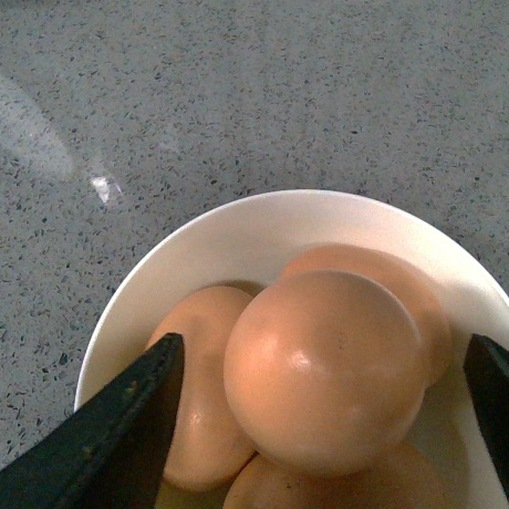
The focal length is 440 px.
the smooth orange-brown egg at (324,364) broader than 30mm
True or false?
true
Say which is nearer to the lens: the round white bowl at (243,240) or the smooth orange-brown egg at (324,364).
the smooth orange-brown egg
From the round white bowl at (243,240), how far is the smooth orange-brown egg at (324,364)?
65mm
